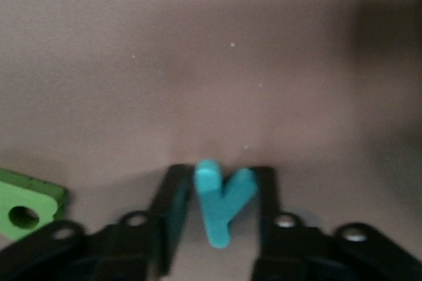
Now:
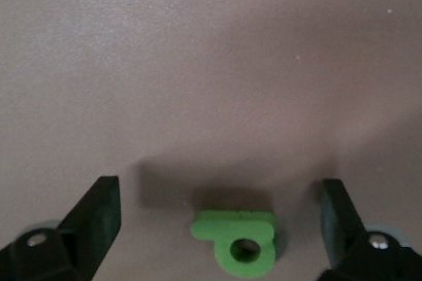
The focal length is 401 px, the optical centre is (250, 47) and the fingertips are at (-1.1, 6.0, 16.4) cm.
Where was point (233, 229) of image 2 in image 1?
[18, 195]
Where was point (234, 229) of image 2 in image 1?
[19, 195]
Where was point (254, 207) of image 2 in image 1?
[47, 179]
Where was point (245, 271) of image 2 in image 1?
[18, 235]
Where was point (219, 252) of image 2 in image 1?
out of view
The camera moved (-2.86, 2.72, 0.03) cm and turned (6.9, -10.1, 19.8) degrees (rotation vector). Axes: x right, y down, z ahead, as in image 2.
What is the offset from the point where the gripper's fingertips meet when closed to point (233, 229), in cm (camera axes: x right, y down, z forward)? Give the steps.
In image 1: (18, 195)
Lens distortion: small
Without the rotation = (18, 195) rotated by (-6.9, 10.1, -19.8) degrees = (161, 298)
Disparity in x = 161 - 233 = -72 px
Pixels from centre = 161 - 250 = -89 px
Depth = (focal length * move right - pixels from centre * move ahead) / disparity = (401 * (-2.86) - (-89) * 0.03) / (-72) = (-1146.86 - (-2.67)) / (-72) = -1144.19 / (-72) = 15.9 cm
Right of the camera = (x - centre x) * depth / focal length = (233 - 250) * 15.9 / 401 = -0.7 cm
Down from the camera = (y - centre y) * depth / focal length = (229 - 47) * 15.9 / 401 = 7.2 cm
Offset = (right, down, depth) - fingertips = (-0.7, 7.2, 15.9) - (-1.1, 6.0, 16.4) = (0.4, 1.2, -0.5) cm
Would the fingertips close on that exact spot? maybe
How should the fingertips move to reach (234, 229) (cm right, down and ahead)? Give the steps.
In image 1: (19, 195)
Lens distortion: small
Without the rotation = (19, 195) rotated by (-6.9, 10.1, -19.8) degrees = (162, 298)
Disparity in x = 162 - 234 = -72 px
Pixels from centre = 162 - 250 = -88 px
Depth = (focal length * move right - pixels from centre * move ahead) / disparity = (401 * (-2.86) - (-88) * 0.03) / (-72) = (-1146.86 - (-2.64)) / (-72) = -1144.22 / (-72) = 15.9 cm
Right of the camera = (x - centre x) * depth / focal length = (234 - 250) * 15.9 / 401 = -0.6 cm
Down from the camera = (y - centre y) * depth / focal length = (229 - 47) * 15.9 / 401 = 7.2 cm
Offset = (right, down, depth) - fingertips = (-0.6, 7.2, 15.9) - (-1.1, 6.0, 16.4) = (0.5, 1.2, -0.5) cm
Would the fingertips close on that exact spot? maybe
